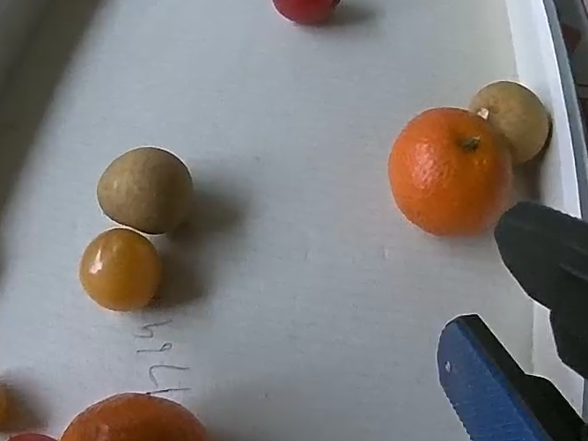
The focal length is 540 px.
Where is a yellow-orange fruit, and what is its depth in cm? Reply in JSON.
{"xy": [120, 268], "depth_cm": 14.3}
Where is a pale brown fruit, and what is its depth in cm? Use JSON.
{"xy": [514, 121], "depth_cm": 14.8}
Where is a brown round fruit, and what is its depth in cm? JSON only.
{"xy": [144, 188], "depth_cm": 15.2}
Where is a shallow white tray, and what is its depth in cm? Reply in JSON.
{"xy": [536, 2], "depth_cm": 16.8}
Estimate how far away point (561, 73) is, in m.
0.15
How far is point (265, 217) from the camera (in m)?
0.17
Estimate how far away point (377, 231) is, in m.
0.16
